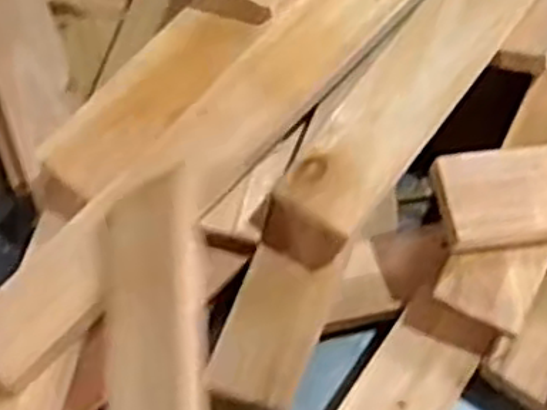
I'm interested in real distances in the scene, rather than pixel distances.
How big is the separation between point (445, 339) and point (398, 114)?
0.175 meters

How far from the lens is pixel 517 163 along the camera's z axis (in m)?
0.682

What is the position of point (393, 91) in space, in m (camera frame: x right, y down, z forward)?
(0.092, -0.085, 0.685)

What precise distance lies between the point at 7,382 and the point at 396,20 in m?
0.400

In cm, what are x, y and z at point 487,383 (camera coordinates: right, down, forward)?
(16.4, 13.7, 66.5)

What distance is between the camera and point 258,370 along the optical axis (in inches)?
25.23

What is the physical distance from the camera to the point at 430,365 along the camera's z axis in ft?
2.137

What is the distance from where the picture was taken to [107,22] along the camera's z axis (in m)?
0.899

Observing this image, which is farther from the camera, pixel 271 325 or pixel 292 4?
pixel 292 4

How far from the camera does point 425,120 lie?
2.180 feet

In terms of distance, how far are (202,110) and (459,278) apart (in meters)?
0.236

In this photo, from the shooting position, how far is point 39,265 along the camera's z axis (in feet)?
2.114

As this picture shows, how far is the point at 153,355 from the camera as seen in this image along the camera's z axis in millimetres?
555

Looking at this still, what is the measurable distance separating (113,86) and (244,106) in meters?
0.105

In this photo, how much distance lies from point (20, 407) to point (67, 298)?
84mm

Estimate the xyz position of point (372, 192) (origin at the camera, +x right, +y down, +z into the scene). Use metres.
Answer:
(0.072, -0.008, 0.647)

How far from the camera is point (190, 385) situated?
0.538m

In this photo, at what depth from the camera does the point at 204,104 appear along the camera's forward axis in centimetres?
70.1

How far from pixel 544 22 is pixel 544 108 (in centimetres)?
6.9
